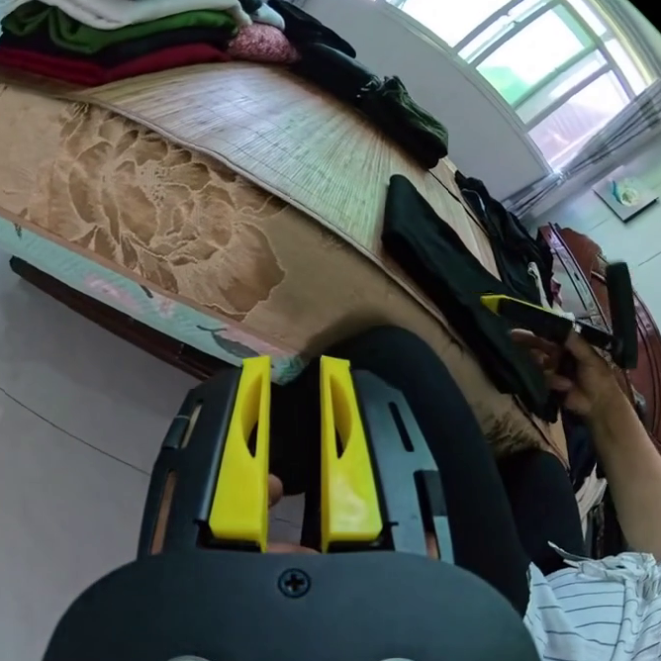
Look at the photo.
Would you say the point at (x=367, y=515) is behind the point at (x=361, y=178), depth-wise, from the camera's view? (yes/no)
No
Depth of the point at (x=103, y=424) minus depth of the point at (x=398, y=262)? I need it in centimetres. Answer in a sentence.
The gap is 13.8 cm.
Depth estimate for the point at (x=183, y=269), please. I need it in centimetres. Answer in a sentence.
Its depth is about 28.2 cm.
